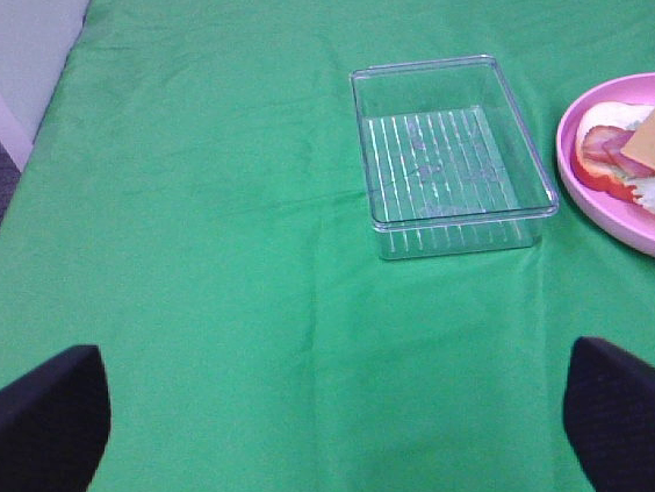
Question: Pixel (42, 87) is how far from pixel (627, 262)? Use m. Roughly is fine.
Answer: Approx. 0.56 m

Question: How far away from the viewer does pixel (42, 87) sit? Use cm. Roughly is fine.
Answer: Approx. 59 cm

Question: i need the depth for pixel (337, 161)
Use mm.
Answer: Approx. 512 mm

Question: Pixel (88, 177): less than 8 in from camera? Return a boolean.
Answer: False

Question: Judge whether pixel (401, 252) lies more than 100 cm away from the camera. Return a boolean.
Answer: False

